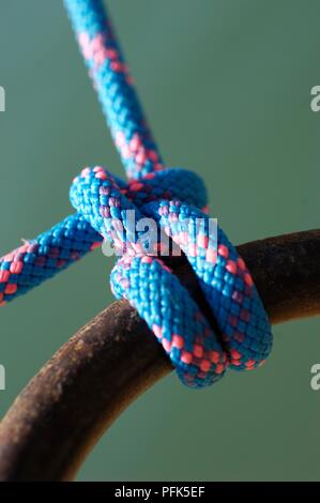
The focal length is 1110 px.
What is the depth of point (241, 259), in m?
0.248
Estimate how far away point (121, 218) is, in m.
0.270
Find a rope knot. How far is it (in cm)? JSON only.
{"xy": [166, 287], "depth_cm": 24.5}
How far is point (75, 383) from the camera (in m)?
0.227
